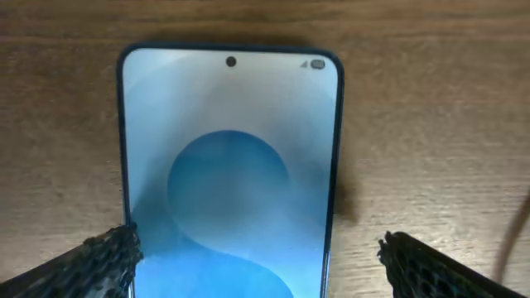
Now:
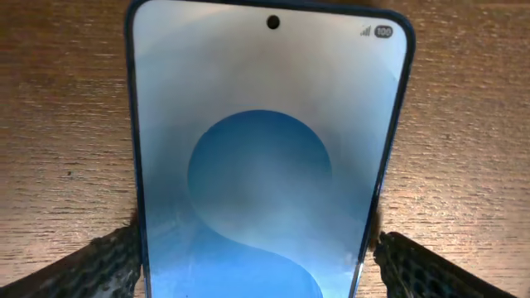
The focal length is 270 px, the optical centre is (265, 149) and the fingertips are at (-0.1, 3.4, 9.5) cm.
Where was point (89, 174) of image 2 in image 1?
[78, 195]
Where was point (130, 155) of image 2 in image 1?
[113, 176]
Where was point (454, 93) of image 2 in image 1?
[380, 108]
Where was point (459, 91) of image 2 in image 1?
[384, 106]
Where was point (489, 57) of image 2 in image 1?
[403, 78]
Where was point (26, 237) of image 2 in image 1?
[19, 258]
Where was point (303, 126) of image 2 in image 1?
[262, 142]
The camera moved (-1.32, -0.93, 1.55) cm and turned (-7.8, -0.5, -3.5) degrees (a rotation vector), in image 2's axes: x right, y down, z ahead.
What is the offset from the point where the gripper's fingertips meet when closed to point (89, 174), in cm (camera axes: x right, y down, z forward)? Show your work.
Match in image 1: (78, 195)
Lens distortion: small
Without the rotation = (78, 195) rotated by (7.8, 0.5, 3.5) degrees = (82, 146)
Disparity in y = 146 - 174 = -28 px
Pixels from centre = 146 - 149 = -3 px
Depth = (focal length * move down - pixels from centre * move ahead) / disparity = (270 * (-0.93) - (-3) * 1.55) / (-28) = (-251.1 - (-4.65)) / (-28) = -246.45 / (-28) = 8.8 cm
Right of the camera = (x - centre x) * depth / focal length = (89 - 265) * 8.8 / 270 = -5.7 cm
Down from the camera = (y - centre y) * depth / focal length = (174 - 149) * 8.8 / 270 = 0.8 cm
Offset = (right, down, depth) - fingertips = (-5.7, 0.8, 8.8) - (-0.1, 3.4, 9.5) = (-5.6, -2.6, -0.7) cm
Between the fingers? no
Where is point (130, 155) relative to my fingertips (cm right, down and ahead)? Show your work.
Match in image 1: (113, 176)
Lens distortion: small
Without the rotation = (113, 176) rotated by (7.8, 0.5, 3.5) degrees = (116, 130)
Disparity in y = 130 - 155 = -25 px
Pixels from centre = 130 - 149 = -19 px
Depth = (focal length * move down - pixels from centre * move ahead) / disparity = (270 * (-0.93) - (-19) * 1.55) / (-25) = (-251.1 - (-29.45)) / (-25) = -221.65 / (-25) = 8.9 cm
Right of the camera = (x - centre x) * depth / focal length = (130 - 265) * 8.9 / 270 = -4.5 cm
Down from the camera = (y - centre y) * depth / focal length = (155 - 149) * 8.9 / 270 = 0.2 cm
Offset = (right, down, depth) - fingertips = (-4.5, 0.2, 8.9) - (-0.1, 3.4, 9.5) = (-4.4, -3.2, -0.6) cm
Between the fingers? no
